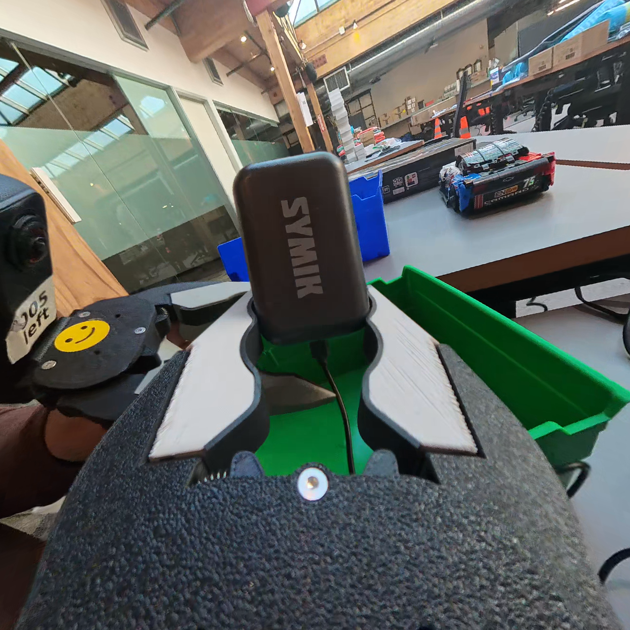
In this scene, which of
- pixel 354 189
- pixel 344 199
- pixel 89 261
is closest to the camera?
pixel 344 199

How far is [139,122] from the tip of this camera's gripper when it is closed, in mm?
3878

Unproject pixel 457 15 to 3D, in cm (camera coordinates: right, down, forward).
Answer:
(264.8, -556.2, 491.0)

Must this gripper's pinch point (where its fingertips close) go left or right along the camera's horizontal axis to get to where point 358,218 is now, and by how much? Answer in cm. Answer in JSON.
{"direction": "right", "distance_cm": 6.4}

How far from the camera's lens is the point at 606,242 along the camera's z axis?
0.268 m

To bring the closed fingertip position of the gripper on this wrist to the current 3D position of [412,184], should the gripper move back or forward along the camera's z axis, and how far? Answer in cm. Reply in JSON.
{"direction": "forward", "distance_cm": 53.1}

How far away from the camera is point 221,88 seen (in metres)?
4.820

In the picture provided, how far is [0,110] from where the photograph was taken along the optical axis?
6.091 feet

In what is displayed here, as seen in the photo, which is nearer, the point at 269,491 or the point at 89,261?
the point at 269,491

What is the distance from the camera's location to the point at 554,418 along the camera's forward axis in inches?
6.32

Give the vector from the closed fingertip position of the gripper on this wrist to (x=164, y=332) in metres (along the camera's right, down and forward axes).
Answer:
(-0.100, 0.026, 0.023)

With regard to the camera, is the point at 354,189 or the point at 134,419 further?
the point at 354,189

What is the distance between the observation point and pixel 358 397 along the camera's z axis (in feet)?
0.989

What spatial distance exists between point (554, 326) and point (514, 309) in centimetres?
5.3

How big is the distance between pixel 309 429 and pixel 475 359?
0.180 meters

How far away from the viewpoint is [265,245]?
10.2 cm

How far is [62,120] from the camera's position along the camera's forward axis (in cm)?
209.7

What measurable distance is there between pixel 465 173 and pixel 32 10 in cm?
349.6

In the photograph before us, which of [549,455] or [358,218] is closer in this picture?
[549,455]

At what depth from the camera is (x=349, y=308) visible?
0.346ft

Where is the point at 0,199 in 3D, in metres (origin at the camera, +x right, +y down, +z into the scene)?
(-0.117, -0.043, 0.099)

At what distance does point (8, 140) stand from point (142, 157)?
1162 millimetres

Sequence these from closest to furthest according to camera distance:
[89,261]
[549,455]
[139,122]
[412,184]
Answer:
1. [549,455]
2. [89,261]
3. [412,184]
4. [139,122]

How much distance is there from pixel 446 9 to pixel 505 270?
25.280 ft

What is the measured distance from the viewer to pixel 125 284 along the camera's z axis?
355.0 centimetres

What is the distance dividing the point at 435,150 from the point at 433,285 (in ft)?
2.104

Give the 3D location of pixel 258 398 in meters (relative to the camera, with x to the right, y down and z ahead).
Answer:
(-0.016, 0.023, 0.073)
